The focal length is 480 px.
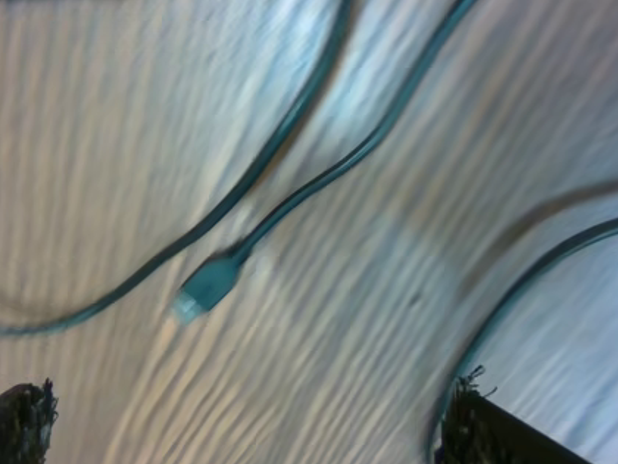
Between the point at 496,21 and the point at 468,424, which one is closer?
the point at 468,424

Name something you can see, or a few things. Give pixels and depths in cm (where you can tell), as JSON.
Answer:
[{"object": "cable", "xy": [521, 282]}, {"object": "small plug", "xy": [209, 286], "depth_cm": 20.3}]

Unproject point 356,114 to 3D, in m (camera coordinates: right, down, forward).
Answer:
(0.016, -0.041, 0.170)

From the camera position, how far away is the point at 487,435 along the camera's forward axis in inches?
3.18

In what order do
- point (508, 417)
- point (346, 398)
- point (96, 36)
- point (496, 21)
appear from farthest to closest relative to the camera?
point (346, 398) → point (96, 36) → point (496, 21) → point (508, 417)

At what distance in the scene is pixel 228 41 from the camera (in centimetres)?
17.1

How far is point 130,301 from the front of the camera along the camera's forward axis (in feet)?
0.71

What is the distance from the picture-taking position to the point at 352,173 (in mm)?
176

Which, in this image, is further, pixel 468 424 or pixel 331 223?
pixel 331 223

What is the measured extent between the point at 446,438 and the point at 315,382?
0.12 metres

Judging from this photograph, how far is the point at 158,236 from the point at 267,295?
54 mm

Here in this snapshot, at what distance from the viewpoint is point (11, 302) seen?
0.23 meters

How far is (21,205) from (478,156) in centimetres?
19.9

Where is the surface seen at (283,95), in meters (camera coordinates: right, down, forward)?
(-0.010, -0.049, 0.173)

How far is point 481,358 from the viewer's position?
7.34 inches

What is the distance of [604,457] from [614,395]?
2.6 centimetres

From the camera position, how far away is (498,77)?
158 mm

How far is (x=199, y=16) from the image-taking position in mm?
171
